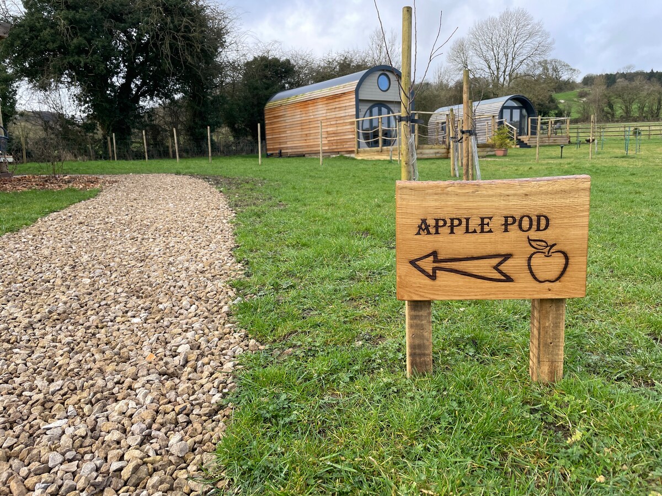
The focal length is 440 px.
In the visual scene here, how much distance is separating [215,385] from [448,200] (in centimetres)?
168

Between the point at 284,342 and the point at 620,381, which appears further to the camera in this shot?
the point at 284,342

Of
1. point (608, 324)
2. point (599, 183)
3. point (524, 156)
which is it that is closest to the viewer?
point (608, 324)

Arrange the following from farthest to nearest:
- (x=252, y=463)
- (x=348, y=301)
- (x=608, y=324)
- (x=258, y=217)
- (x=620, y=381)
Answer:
1. (x=258, y=217)
2. (x=348, y=301)
3. (x=608, y=324)
4. (x=620, y=381)
5. (x=252, y=463)

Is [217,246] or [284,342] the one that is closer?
[284,342]

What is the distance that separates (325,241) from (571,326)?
286 cm

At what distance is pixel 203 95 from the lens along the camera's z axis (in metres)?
25.0

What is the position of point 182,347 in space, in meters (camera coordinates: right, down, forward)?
(-1.02, 0.68, 3.02)

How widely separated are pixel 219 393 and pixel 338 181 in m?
8.88

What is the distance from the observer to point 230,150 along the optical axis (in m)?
28.6

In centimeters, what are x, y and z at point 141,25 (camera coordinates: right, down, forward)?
(-907, -1068, 2103)

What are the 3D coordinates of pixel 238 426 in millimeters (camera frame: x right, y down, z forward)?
(-457, 877, 2160)

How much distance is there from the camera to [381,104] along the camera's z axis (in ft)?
73.7

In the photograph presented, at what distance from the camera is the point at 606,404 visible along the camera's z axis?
214 centimetres

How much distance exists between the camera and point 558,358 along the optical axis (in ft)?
7.57

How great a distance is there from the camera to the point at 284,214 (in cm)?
704

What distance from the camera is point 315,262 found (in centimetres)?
461

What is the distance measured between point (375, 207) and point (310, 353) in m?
4.73

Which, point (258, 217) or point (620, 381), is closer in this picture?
point (620, 381)

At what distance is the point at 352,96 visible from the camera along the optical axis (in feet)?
68.4

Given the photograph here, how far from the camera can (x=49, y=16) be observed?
19781 mm

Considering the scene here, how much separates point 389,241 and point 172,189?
24.4ft

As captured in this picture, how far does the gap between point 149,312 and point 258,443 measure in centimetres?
205
